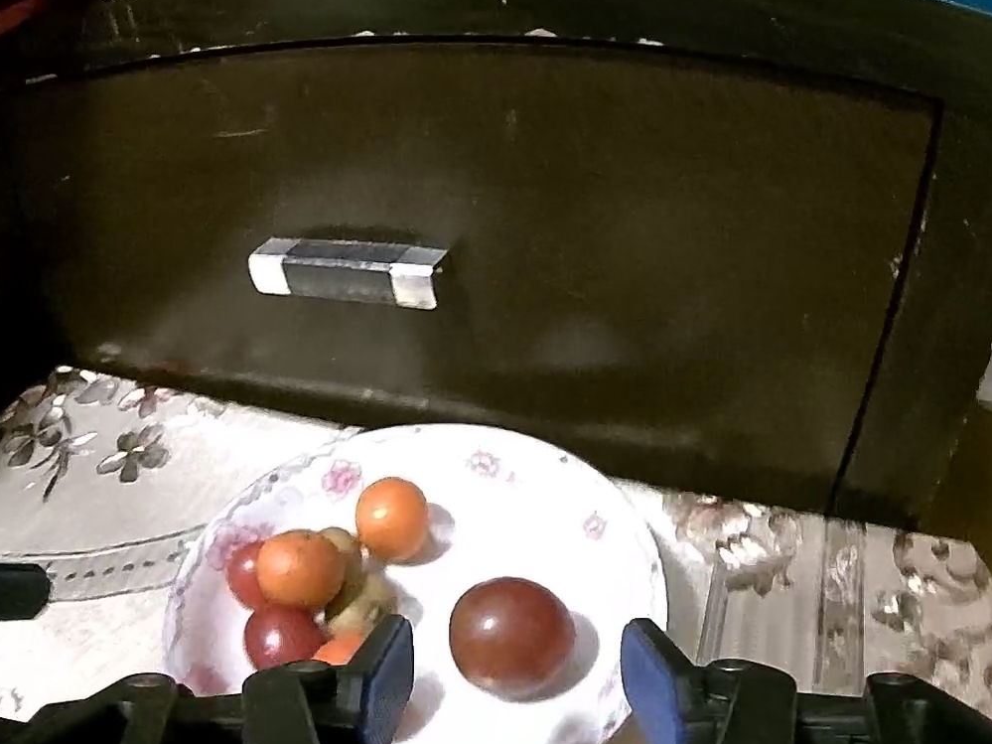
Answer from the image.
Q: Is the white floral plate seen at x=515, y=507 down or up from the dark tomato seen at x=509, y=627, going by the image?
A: up
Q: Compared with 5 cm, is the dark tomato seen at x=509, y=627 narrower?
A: yes
